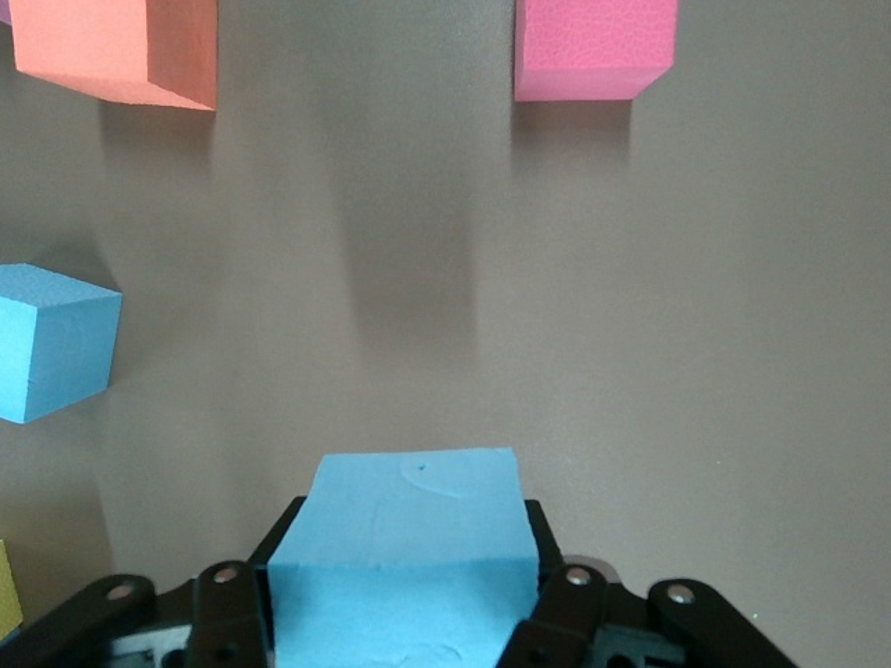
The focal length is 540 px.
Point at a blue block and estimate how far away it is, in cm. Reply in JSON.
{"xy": [57, 319], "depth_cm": 26.5}
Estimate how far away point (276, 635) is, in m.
0.118
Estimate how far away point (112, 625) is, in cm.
9.7
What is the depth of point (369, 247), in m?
0.293
